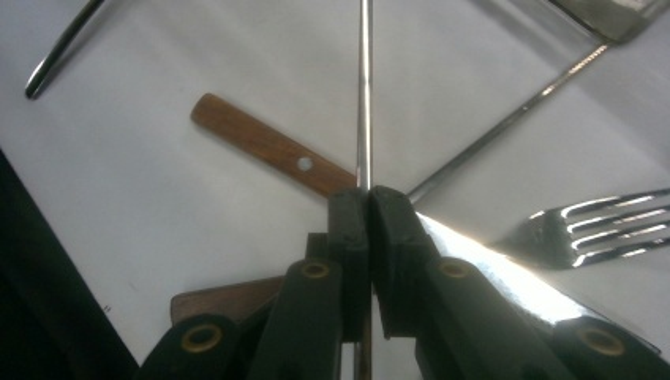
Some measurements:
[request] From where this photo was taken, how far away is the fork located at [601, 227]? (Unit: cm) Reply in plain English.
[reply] Depth: 13.6 centimeters.
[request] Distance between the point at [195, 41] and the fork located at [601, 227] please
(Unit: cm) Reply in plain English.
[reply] I'd say 20.6 centimeters.
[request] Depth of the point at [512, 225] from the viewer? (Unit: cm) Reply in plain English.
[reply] Looks like 14.2 centimeters.
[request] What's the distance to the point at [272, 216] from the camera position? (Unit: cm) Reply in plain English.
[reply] I'd estimate 15.2 centimeters.
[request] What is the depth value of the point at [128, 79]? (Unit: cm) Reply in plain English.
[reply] 17.6 centimeters or so.
